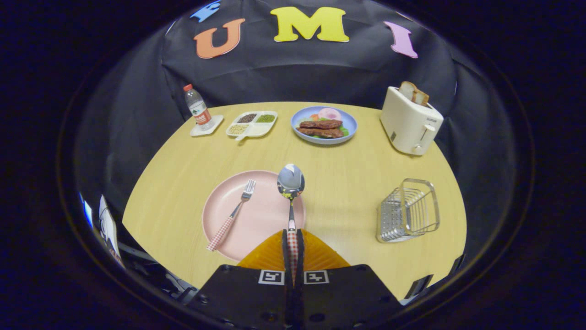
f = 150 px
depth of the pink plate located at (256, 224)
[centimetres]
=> 25.4 cm
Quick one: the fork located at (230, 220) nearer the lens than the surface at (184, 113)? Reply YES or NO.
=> YES
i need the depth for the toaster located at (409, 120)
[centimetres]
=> 27.3 cm
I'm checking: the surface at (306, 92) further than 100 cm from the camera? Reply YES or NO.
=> NO
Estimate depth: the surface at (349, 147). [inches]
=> 15.4 in
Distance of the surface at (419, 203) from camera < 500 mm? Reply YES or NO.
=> YES
